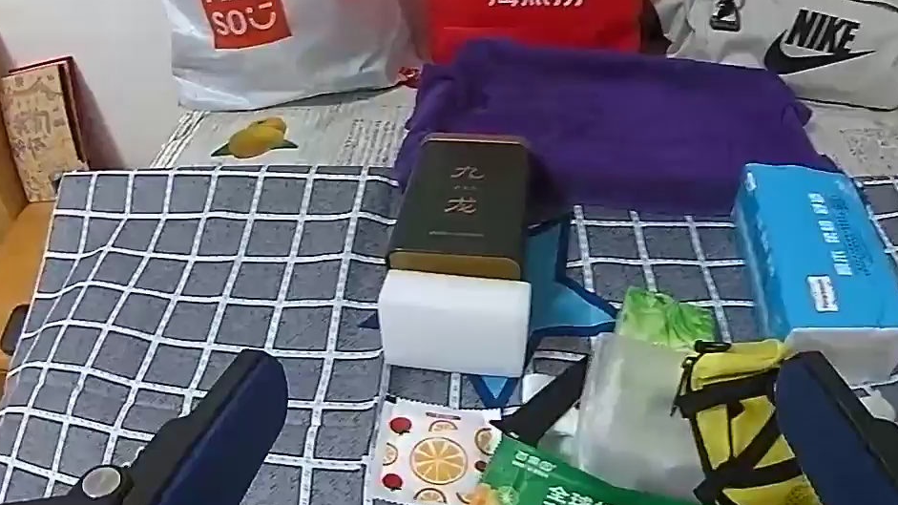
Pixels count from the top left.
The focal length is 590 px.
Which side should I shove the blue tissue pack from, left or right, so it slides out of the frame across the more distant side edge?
right

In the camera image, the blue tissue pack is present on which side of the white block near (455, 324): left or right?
right

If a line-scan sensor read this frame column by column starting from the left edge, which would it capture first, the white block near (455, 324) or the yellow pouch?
the white block

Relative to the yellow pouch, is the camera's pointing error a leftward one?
yes

